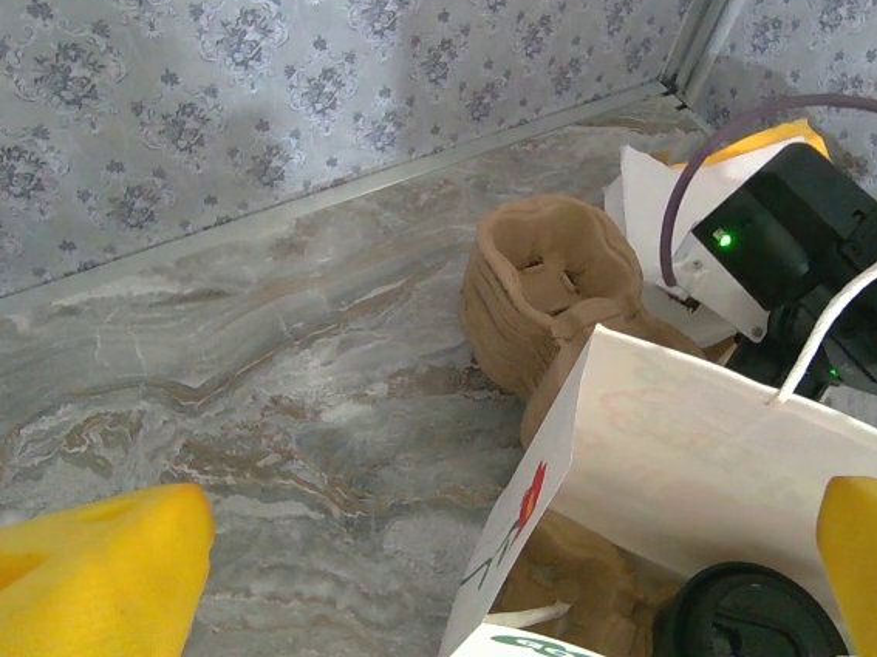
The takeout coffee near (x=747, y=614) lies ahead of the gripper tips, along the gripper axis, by 0.129 m.
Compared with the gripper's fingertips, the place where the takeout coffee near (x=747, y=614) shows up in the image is lower.
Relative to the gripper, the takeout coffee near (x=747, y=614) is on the right.
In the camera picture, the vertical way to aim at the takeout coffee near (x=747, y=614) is down.
